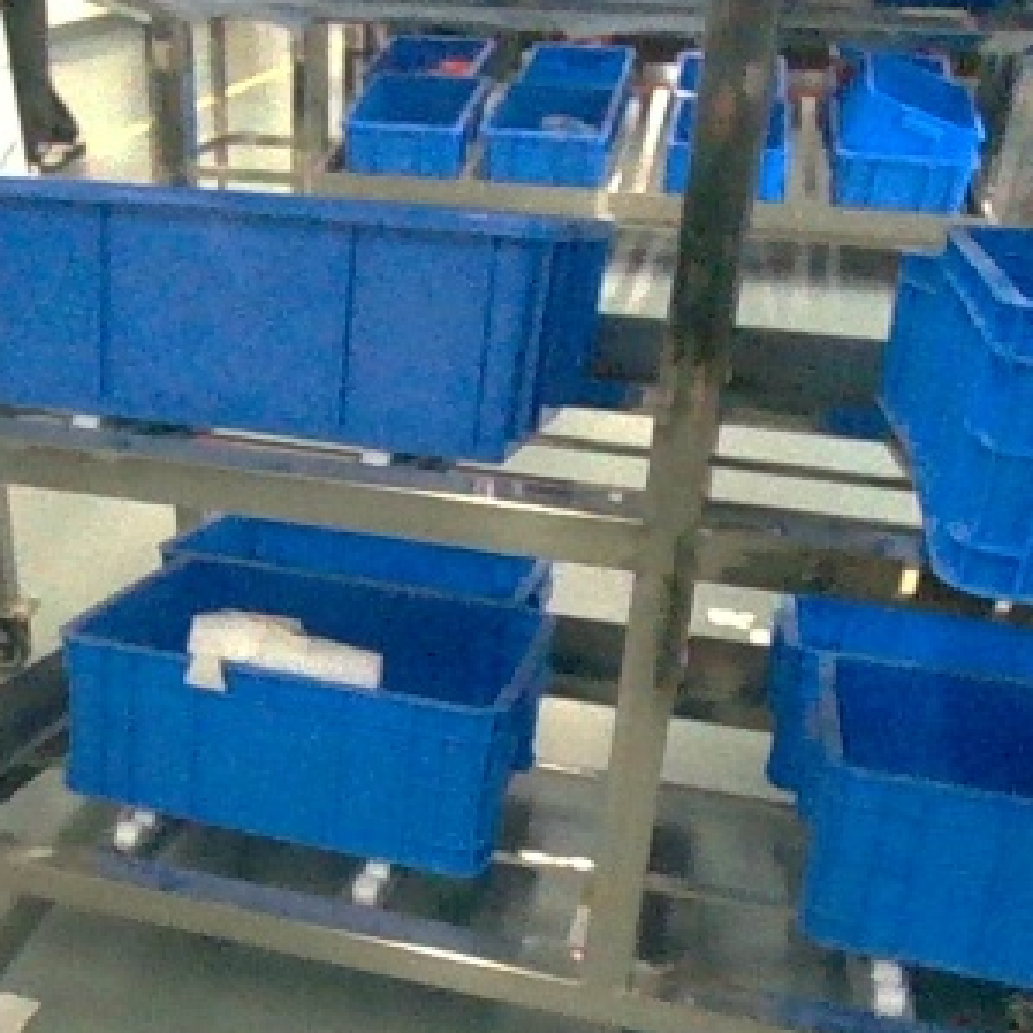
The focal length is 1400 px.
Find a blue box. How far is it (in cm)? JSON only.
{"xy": [392, 775], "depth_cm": 123.7}
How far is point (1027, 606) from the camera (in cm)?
80.2
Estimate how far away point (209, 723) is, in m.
1.270
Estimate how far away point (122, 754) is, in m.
1.311
